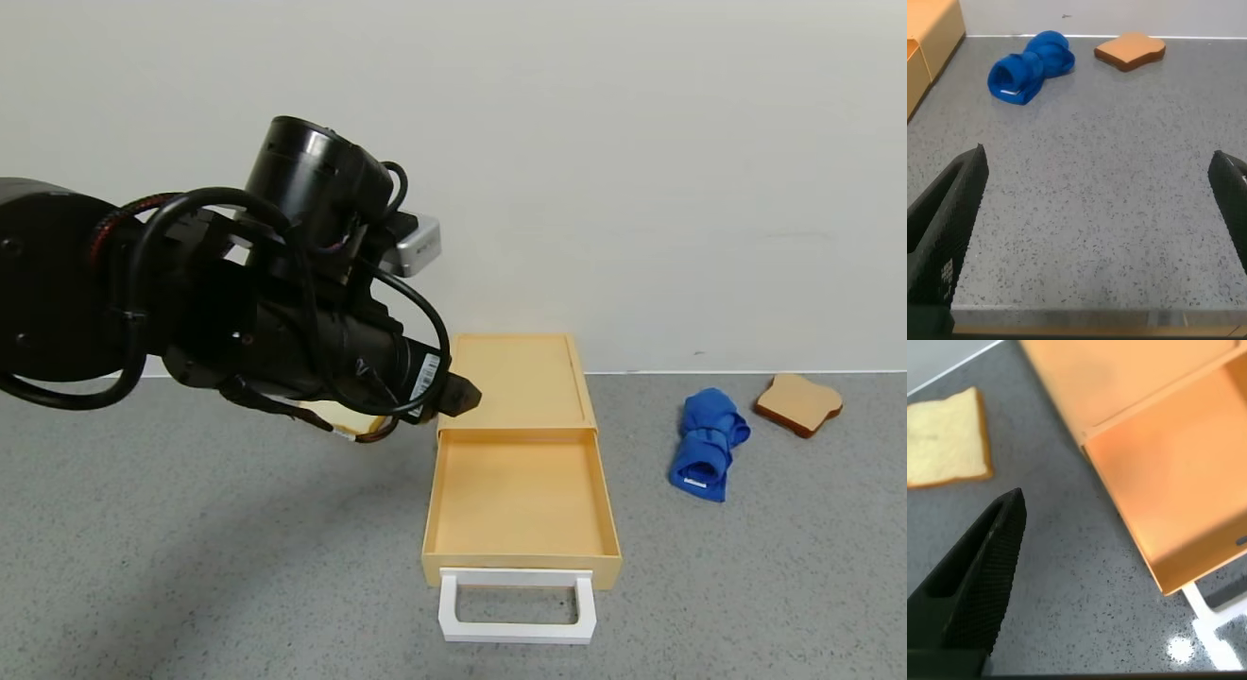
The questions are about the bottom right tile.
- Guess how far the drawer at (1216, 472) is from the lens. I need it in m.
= 0.333
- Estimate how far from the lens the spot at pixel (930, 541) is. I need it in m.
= 0.394
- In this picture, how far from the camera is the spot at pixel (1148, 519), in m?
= 0.343
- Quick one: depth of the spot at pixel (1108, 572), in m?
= 0.346
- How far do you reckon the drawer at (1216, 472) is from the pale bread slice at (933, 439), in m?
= 0.336
